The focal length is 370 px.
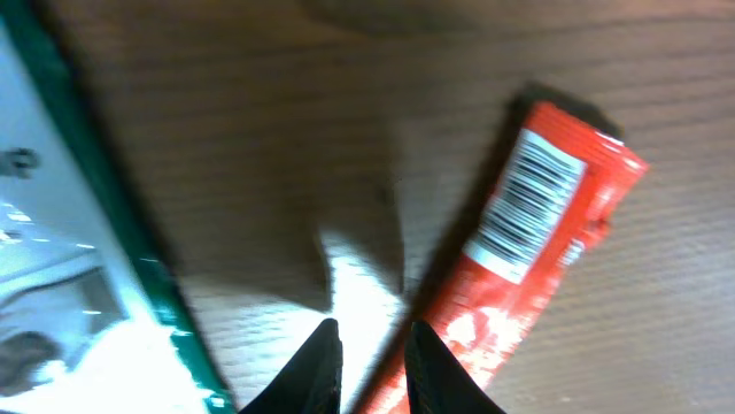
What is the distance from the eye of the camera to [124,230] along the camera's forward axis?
0.083 meters

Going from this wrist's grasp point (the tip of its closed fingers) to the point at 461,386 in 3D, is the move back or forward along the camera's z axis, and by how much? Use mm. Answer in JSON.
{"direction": "back", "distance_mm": 35}

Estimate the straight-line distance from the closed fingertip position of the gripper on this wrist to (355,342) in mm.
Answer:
15

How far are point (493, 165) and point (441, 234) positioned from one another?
0.022 m

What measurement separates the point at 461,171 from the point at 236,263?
61mm

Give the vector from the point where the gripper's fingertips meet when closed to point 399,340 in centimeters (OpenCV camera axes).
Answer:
(0.9, 0.6, 1.7)

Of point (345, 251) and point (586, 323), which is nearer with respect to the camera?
point (345, 251)

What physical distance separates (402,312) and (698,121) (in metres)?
0.097

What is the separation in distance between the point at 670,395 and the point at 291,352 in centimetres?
15.3

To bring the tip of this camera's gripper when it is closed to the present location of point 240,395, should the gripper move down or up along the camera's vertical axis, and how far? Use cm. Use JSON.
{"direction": "down", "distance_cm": 2.1}

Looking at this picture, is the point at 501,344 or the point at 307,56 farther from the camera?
the point at 501,344

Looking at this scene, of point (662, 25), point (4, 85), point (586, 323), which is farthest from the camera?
point (586, 323)

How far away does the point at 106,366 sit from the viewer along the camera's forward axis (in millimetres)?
92

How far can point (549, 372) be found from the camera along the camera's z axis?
0.426 ft

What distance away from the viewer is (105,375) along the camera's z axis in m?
0.093

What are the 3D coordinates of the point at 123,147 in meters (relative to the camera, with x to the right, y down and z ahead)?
(-0.052, -0.013, 0.078)

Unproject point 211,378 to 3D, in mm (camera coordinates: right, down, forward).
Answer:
(-44, 47, 103)

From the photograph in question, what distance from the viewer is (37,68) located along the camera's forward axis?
6.9 centimetres

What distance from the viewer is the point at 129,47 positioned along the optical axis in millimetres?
71

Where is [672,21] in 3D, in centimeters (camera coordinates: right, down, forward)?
(7.2, -4.4, 8.8)

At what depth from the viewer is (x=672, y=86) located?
9.5cm

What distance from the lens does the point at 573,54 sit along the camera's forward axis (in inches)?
3.43

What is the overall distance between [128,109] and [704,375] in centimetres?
21.4

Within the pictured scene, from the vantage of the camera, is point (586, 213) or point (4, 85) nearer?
point (4, 85)

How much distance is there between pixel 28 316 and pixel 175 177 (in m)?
0.046

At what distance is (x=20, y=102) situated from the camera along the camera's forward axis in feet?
0.225

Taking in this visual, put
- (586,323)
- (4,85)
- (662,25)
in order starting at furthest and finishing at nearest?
1. (586,323)
2. (662,25)
3. (4,85)
